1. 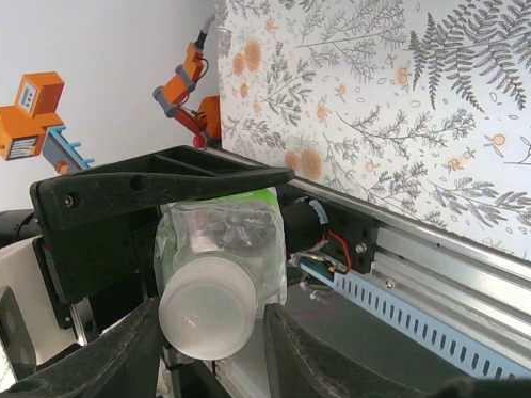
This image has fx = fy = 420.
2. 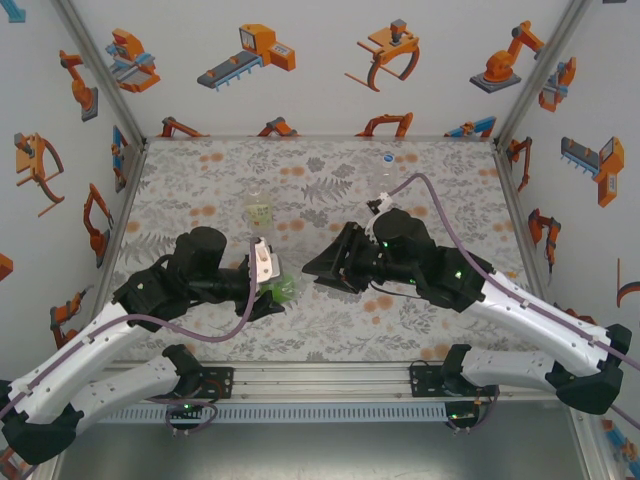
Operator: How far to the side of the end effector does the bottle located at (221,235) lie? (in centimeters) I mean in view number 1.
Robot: right: 0.3 centimetres
